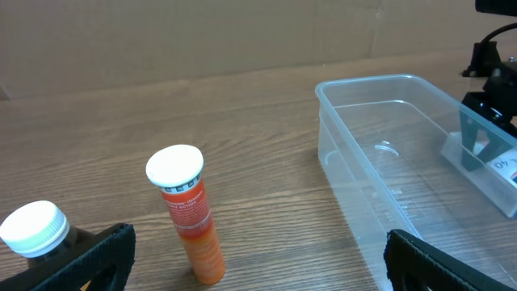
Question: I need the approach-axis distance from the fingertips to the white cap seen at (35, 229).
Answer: 0.048 meters

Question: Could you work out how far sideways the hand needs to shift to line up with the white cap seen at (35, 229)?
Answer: 0.135 meters left

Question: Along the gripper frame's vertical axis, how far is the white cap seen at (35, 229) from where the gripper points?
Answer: 0.042 meters down

